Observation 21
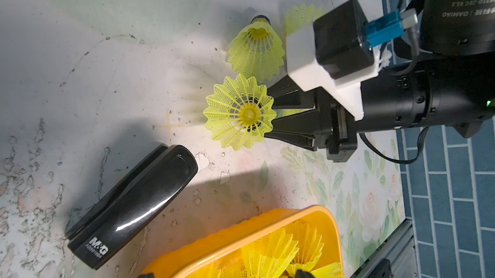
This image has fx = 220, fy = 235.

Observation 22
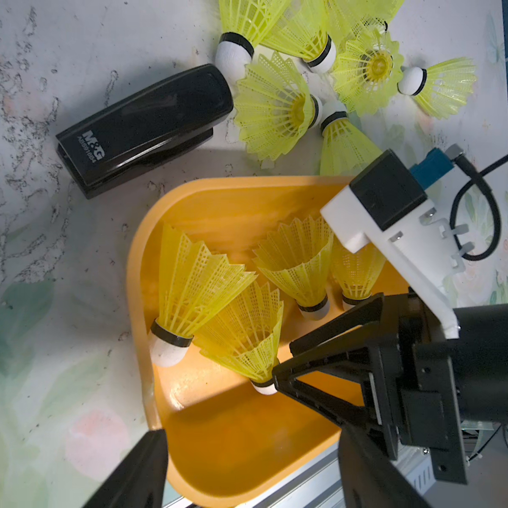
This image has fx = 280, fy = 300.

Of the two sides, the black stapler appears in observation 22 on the left.
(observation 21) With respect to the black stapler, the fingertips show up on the right side of the frame.
